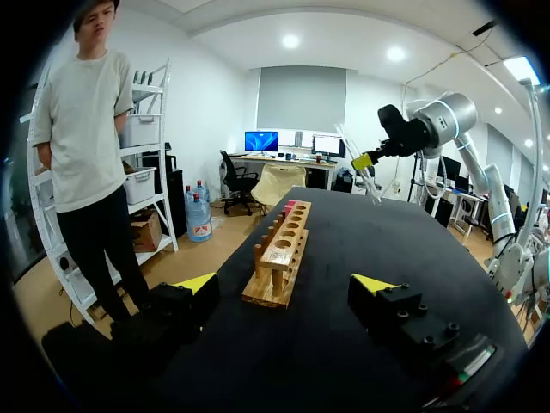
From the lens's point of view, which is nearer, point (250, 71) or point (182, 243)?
point (182, 243)

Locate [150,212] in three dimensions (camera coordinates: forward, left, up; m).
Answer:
(1.246, 1.131, -0.016)

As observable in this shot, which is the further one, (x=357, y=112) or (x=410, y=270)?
(x=357, y=112)

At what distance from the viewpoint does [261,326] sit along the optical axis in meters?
0.20

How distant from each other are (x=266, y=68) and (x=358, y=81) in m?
1.64

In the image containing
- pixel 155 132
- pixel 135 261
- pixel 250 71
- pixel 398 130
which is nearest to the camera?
pixel 398 130

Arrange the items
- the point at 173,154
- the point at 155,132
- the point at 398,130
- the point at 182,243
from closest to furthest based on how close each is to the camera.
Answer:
the point at 398,130 → the point at 155,132 → the point at 182,243 → the point at 173,154

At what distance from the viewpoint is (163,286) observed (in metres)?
0.07

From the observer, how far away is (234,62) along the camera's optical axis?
2.20 metres

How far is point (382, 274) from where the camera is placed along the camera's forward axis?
30.5 cm

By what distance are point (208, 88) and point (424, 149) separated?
265.1 centimetres

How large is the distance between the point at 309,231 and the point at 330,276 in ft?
0.60

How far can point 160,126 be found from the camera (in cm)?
106.7

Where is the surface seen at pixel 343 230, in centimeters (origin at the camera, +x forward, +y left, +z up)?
(49.1, -16.9, -5.6)

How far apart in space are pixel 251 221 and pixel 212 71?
2.24 metres

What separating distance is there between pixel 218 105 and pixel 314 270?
2783 millimetres

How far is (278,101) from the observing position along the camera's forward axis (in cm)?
272.8

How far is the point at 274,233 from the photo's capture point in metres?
0.32

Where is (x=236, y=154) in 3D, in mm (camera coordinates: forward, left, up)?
(2869, 781, 935)

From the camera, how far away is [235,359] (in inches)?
5.86

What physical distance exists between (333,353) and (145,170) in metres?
1.43

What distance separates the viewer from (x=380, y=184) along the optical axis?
9.234ft

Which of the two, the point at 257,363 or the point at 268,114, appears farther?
the point at 268,114
